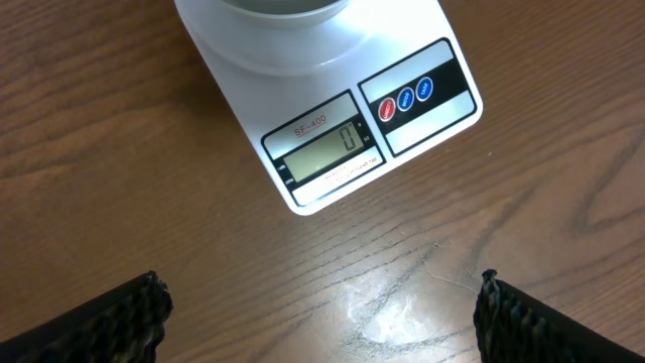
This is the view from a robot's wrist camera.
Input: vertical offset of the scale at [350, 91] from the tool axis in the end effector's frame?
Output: Move the gripper 3.1 cm up.
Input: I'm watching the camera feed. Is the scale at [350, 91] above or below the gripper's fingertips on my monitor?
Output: The scale at [350, 91] appears above the gripper's fingertips in the photo.
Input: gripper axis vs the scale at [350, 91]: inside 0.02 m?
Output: no
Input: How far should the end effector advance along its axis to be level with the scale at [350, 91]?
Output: 14.8 cm from the fingertips.
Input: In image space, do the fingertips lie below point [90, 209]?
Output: Yes.
